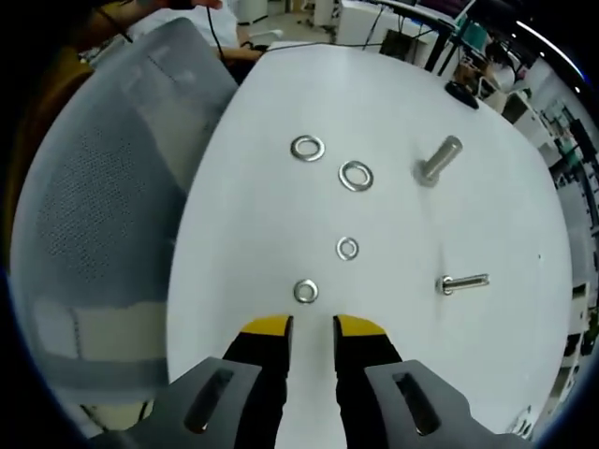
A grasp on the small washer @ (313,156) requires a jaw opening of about 3.4 cm.
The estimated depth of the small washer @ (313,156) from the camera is 19.1 cm.
